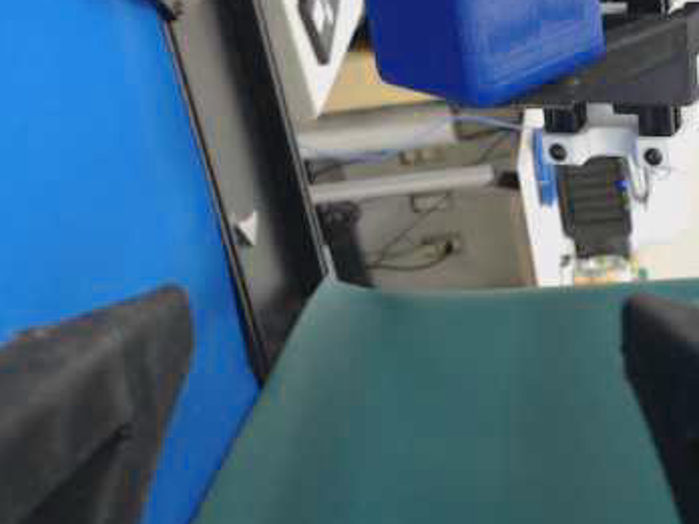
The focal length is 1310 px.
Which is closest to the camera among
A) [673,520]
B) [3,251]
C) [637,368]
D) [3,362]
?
[3,362]

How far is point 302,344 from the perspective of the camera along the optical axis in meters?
0.95

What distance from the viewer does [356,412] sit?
0.88 metres

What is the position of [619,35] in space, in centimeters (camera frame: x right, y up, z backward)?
(6.8, 5.8, -32.7)

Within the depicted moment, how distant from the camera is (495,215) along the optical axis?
370.0 cm

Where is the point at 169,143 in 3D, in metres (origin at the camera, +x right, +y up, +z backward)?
(-0.107, 0.071, -0.792)

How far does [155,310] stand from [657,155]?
0.26 metres

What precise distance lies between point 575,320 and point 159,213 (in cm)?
34.1

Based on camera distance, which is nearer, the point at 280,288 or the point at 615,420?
the point at 615,420

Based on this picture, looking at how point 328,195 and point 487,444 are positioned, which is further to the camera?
point 328,195

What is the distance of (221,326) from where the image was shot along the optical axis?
85.0cm

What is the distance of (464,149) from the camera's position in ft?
10.48

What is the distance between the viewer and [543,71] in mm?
288

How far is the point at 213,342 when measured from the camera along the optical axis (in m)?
0.83

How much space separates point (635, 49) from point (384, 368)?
61.6 cm

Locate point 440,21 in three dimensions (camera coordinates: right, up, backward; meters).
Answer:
(0.020, 0.052, -0.278)

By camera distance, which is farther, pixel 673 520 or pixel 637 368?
pixel 673 520

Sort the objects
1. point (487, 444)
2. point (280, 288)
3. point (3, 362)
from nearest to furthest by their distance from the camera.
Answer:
1. point (3, 362)
2. point (487, 444)
3. point (280, 288)

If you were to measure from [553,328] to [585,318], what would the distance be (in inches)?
1.04

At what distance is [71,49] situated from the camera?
0.69m

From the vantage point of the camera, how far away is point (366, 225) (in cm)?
382.5

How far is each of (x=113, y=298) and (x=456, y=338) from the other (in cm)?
32.1

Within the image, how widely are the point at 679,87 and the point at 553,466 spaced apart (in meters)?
0.48
